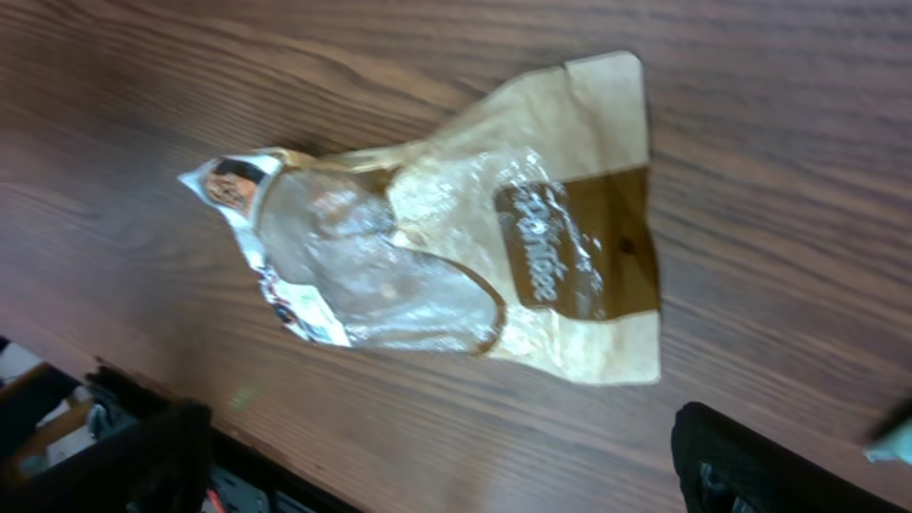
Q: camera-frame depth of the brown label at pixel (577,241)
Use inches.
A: Approx. 7.8 in.
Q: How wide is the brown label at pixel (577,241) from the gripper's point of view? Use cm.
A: Approx. 6.2 cm.
